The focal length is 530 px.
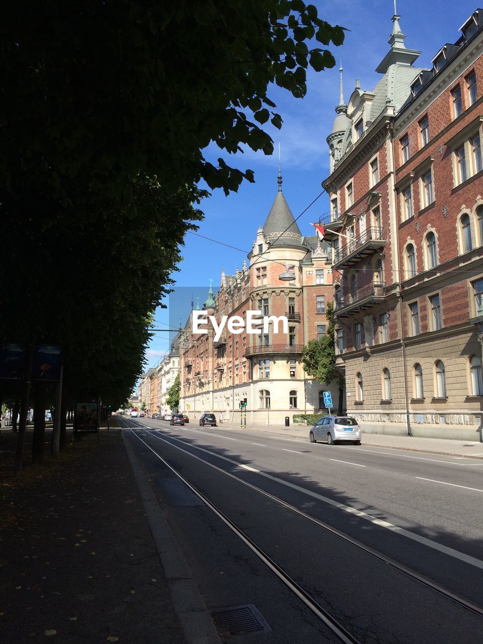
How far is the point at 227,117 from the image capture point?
15.9ft

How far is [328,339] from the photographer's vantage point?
57.0 m

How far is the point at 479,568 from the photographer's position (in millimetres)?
5711

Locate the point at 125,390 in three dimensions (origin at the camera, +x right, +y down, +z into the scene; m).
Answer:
(-8.19, 4.79, 37.03)

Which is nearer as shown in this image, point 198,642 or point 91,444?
point 198,642

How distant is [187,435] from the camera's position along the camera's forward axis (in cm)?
3897

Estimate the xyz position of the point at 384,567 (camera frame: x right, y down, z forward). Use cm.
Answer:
(157, 270, 579)

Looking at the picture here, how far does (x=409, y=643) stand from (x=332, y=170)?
42.8 metres

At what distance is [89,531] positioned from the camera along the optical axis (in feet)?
23.8

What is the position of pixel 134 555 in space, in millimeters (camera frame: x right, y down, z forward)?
(-1244, 2701, 6102)

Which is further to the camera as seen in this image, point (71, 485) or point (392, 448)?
point (392, 448)

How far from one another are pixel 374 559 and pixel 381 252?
31889 millimetres

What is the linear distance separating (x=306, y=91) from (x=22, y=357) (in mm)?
9904

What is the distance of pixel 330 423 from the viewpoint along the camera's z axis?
96.2 feet

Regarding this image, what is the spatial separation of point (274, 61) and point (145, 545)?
18.6 ft

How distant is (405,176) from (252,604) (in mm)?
32297

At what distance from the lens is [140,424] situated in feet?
259

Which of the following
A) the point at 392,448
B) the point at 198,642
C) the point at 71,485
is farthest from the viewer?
the point at 392,448

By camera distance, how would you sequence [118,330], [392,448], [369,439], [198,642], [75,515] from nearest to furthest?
[198,642]
[75,515]
[118,330]
[392,448]
[369,439]

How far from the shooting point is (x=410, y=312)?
107 ft

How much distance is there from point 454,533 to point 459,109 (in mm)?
27089

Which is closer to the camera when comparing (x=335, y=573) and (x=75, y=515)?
(x=335, y=573)

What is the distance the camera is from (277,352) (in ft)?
205
